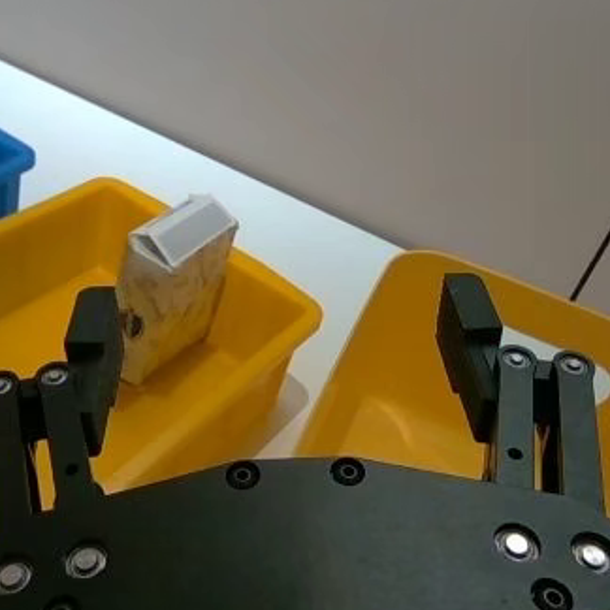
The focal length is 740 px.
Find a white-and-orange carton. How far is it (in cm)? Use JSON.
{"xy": [170, 270], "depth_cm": 37.5}
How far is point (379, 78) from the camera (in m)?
0.571
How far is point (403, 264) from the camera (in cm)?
41.1
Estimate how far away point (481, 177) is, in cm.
56.6
